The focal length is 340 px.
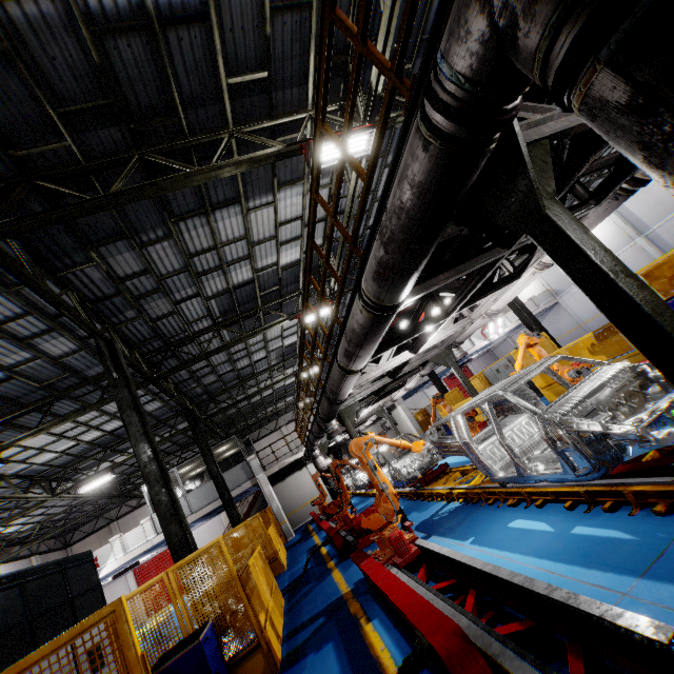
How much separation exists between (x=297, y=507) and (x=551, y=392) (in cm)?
1885

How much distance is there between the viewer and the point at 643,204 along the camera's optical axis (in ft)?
72.8

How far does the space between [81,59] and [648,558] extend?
375 inches

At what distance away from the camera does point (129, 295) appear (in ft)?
31.8

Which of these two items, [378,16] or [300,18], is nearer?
[300,18]

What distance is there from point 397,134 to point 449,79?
31.9 ft

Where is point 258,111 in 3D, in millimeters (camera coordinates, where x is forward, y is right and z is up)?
(7250, -1688, 4860)

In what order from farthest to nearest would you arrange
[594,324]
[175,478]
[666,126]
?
[594,324]
[175,478]
[666,126]

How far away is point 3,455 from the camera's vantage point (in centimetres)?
1324

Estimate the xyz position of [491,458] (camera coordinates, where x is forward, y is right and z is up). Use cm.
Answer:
(648, 297, -234)

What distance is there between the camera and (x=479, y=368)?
39.9m

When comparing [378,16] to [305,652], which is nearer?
[305,652]

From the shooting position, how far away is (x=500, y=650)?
265 cm

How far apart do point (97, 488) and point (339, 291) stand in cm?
2610

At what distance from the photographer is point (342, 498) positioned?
38.3 feet

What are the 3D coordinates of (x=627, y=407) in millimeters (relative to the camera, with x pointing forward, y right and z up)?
(4457, 3837, -926)

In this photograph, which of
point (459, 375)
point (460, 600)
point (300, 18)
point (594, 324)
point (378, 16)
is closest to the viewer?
point (460, 600)

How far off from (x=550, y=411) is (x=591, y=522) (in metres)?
1.39

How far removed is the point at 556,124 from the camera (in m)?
2.67

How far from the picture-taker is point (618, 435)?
145 inches

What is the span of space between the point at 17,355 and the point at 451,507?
12.2m

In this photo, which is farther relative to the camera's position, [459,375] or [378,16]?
[459,375]

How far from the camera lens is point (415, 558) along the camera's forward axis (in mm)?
5934
